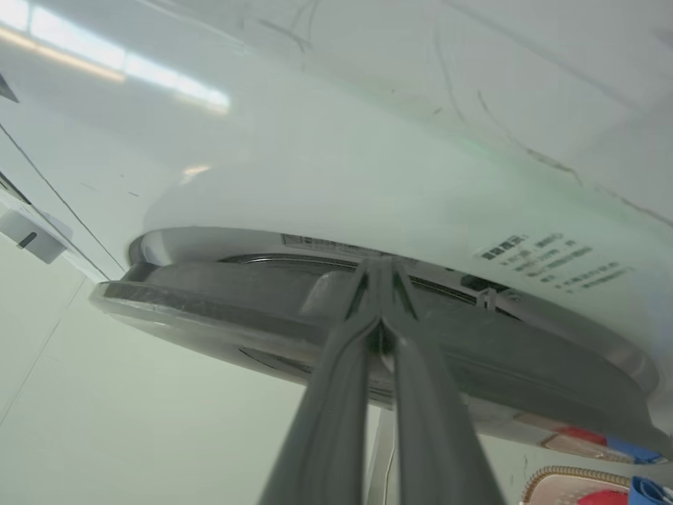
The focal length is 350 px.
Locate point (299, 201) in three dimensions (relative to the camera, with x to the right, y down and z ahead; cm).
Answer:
(-1.4, -2.0, 13.6)

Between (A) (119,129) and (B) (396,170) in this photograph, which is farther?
(A) (119,129)

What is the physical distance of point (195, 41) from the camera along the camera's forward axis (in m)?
0.085

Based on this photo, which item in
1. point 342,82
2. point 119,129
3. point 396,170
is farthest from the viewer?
point 119,129

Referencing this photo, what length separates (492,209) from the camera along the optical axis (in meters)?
0.109

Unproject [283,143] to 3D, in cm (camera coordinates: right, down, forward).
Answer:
(-1.6, -3.4, 10.9)

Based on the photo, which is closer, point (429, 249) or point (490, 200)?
point (490, 200)

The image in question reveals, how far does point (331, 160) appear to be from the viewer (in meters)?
0.110

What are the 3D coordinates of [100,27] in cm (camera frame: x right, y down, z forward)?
(-5.9, -5.6, 9.0)

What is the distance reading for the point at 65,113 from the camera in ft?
0.425

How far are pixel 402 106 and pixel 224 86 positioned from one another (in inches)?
1.89

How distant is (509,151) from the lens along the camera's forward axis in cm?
9.1

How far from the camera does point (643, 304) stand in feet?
0.418

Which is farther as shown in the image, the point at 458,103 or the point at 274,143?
the point at 274,143

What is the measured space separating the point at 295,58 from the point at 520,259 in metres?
0.101

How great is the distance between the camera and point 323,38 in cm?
8.1

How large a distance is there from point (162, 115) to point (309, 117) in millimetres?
50

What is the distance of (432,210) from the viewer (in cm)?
11.8

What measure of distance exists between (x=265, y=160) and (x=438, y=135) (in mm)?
59

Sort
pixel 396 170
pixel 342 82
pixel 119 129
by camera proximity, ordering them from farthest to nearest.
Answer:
pixel 119 129 > pixel 396 170 > pixel 342 82

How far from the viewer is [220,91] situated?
98mm

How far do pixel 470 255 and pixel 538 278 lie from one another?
1.18 inches
